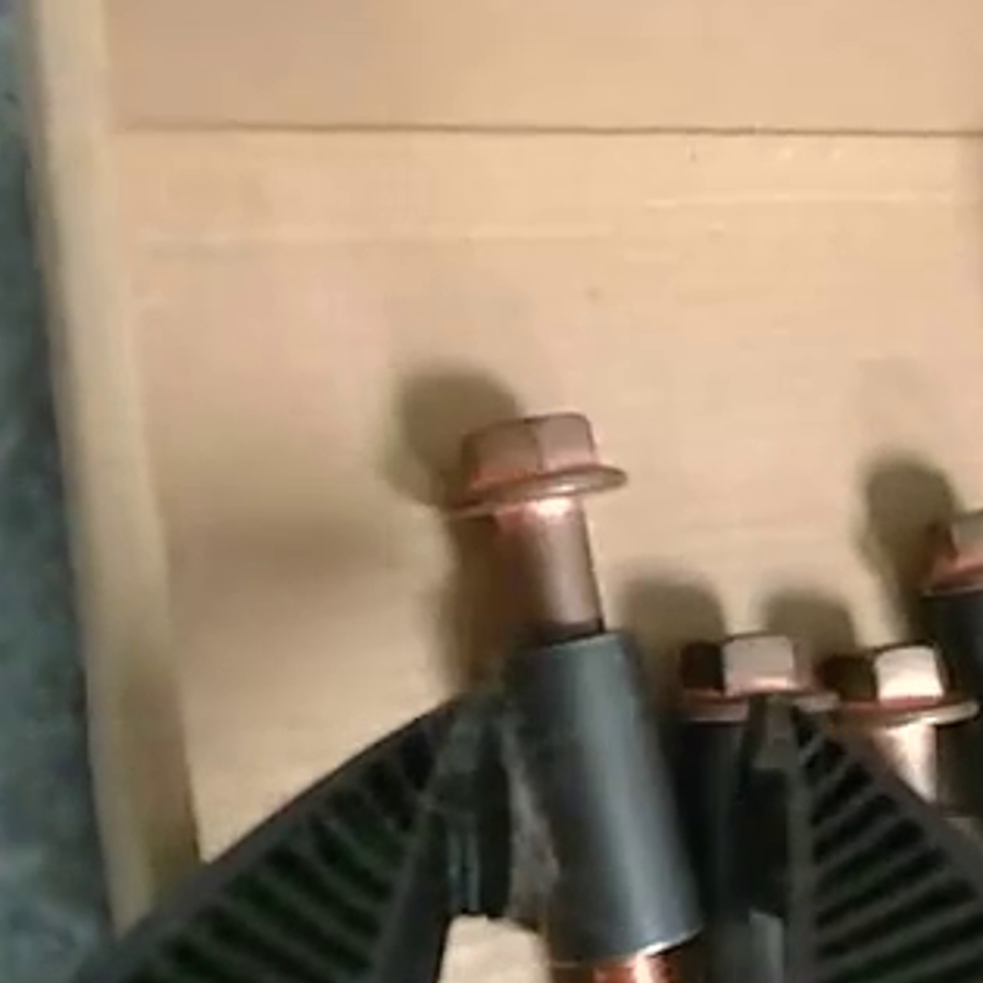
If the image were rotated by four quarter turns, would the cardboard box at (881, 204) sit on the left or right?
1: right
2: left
1
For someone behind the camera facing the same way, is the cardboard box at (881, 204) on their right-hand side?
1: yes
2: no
1
